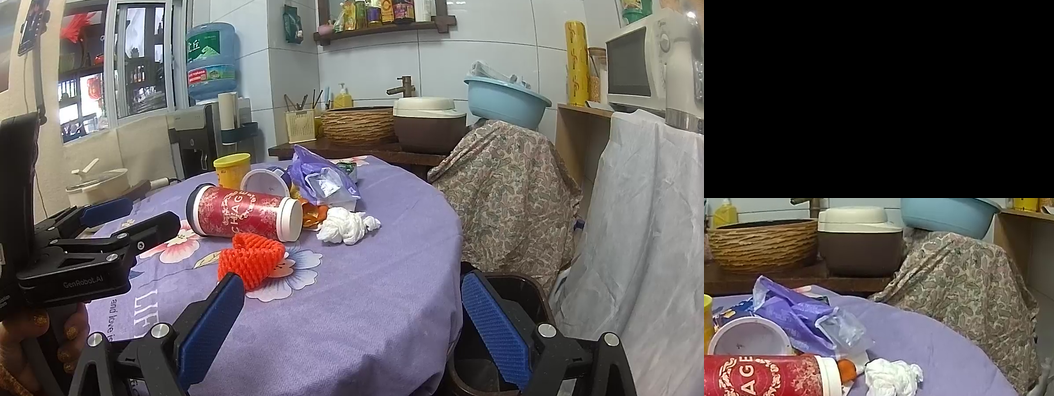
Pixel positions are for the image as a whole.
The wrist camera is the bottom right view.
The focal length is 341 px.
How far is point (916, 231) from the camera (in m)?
1.060
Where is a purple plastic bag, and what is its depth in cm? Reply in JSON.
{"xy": [796, 311], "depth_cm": 39.9}
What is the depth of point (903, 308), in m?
0.913
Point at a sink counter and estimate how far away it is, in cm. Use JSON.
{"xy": [761, 245], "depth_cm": 93.5}
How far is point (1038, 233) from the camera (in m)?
1.178
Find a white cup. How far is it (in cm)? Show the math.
Pixel: (749, 337)
Edge pixels: (713, 335), (787, 335)
Size in the image = 787 - 713 = 74 px
Real size ~ 7.8 cm
Distance from the camera = focal length * real size / size in the image = 341 * 7.8 / 74 = 35.9 cm
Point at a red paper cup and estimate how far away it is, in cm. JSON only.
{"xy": [741, 394], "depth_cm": 27.4}
